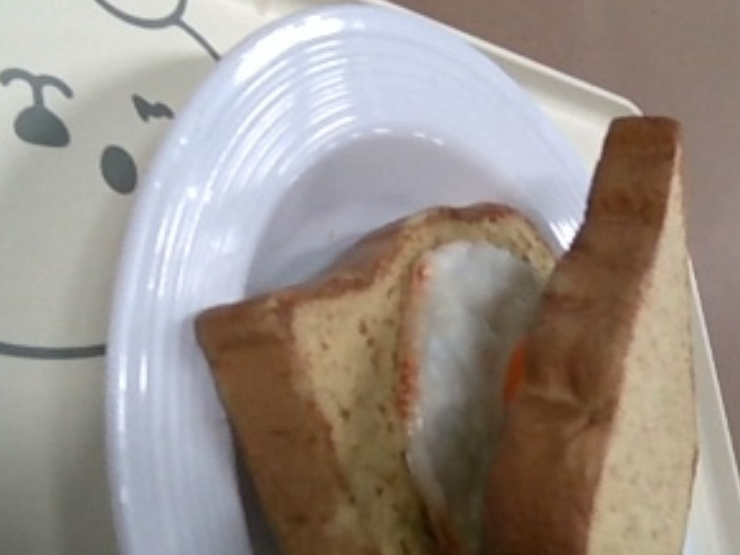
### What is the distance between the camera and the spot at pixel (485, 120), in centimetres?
27.2

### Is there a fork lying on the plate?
No, no fork is visible.

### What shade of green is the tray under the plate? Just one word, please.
Cream

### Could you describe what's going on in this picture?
Thick pieces of brown-crusted bread sit on a pale oval-looking plate with a ridged rim, with a whitish, orange-edged filling tucked between them. The plate rests on a cream tray decorated with a simple grey line drawing, and a brownish surface shows at the upper right.

